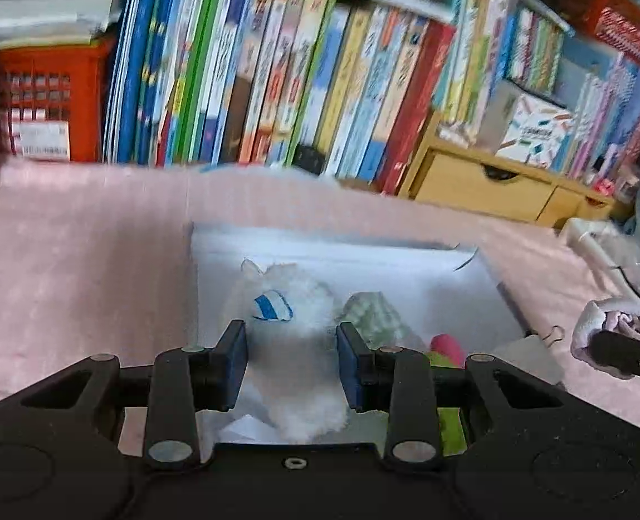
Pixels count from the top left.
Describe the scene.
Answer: A black two-fingered gripper reaches over a white, shallow box holding a fluffy white toy and a few other items. The box sits on a cloth-covered surface. Behind it are rows of books, a basket and a small wooden drawer unit.
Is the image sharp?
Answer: It is a little soft, but the main objects are still easy to make out.
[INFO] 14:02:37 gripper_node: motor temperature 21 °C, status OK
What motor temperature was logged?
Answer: The logged motor temperature was 21 °C.
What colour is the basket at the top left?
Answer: Orange-red
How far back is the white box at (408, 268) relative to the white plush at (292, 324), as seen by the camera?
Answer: ~26.3cm
